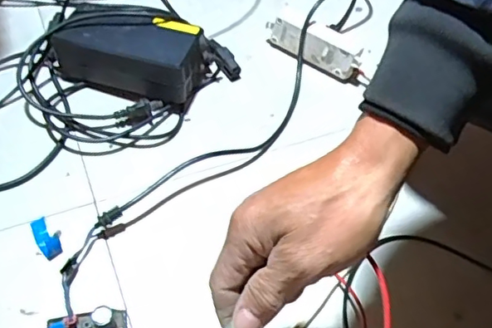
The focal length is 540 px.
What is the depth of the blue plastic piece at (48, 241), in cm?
54.5
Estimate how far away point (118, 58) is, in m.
0.62
